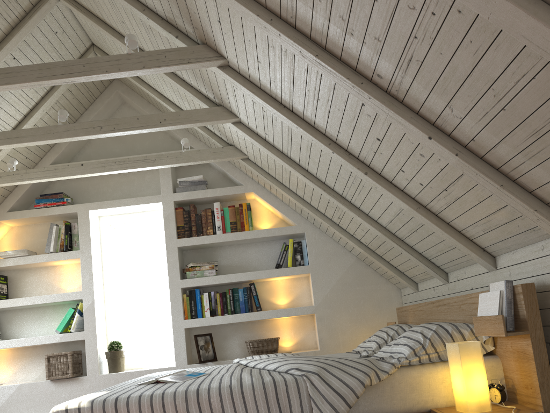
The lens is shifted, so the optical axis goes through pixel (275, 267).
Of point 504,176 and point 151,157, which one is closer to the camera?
point 504,176

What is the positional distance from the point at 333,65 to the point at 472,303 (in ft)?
3.93

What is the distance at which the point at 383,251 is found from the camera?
3116 millimetres

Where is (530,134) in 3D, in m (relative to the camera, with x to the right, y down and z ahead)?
(0.68, -0.35, 1.25)

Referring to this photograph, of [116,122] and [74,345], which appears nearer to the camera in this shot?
[116,122]

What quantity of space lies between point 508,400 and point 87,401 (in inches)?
65.0

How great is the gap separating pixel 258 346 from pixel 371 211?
157 centimetres

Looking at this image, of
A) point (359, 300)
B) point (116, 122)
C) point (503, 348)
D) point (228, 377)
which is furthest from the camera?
point (359, 300)

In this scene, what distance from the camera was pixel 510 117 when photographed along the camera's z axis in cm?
125

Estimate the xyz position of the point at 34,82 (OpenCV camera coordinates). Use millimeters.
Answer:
(-1096, -844, 2153)

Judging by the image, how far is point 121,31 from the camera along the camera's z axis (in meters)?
2.82

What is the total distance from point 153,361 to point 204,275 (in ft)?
2.76

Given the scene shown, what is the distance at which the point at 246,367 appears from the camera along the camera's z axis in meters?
2.60

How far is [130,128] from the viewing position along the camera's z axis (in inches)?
108

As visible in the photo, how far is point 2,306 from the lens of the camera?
3.77 m

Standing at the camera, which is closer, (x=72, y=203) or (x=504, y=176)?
(x=504, y=176)

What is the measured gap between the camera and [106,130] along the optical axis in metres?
2.75

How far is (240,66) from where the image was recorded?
2.11 metres

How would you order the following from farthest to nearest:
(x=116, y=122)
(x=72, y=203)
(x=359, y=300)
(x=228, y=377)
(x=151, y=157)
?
(x=72, y=203)
(x=359, y=300)
(x=151, y=157)
(x=116, y=122)
(x=228, y=377)

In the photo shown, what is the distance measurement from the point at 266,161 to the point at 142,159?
0.91 meters

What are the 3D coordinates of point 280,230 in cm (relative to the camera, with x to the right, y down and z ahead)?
(4, -30, 381)

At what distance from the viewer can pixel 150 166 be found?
3338 mm

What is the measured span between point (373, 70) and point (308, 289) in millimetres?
2596
